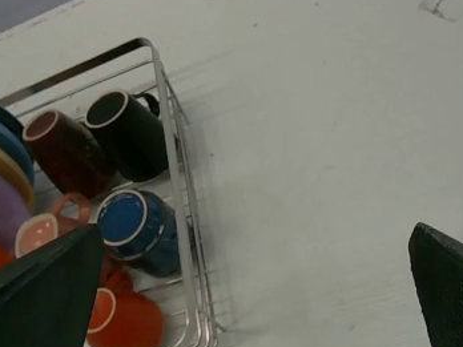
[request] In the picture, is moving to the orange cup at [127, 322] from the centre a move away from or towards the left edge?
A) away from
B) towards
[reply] B
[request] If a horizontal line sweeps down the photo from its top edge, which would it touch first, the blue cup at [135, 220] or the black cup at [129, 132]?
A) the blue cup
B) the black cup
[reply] B
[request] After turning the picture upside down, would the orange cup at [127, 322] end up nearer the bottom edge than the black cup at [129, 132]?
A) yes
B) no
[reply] B
